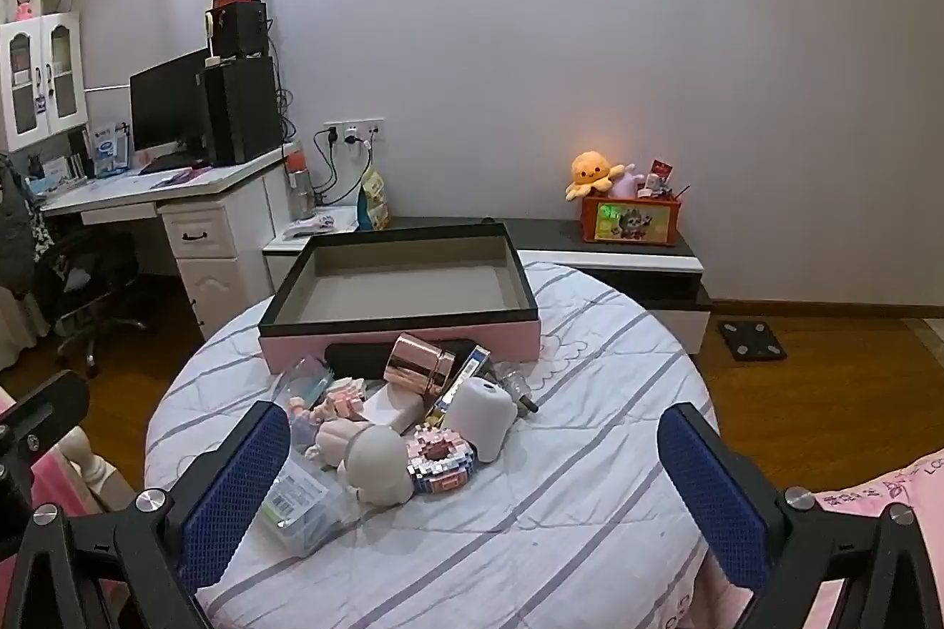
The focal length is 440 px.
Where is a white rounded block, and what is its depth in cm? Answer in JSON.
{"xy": [480, 414], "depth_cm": 32.6}
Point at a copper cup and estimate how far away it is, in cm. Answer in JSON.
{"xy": [419, 364], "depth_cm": 36.2}
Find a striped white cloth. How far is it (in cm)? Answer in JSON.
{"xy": [551, 543], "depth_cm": 25.6}
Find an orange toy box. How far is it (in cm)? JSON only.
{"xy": [633, 221], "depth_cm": 138.0}
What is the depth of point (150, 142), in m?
1.492
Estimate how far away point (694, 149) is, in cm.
142.6
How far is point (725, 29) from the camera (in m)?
1.198
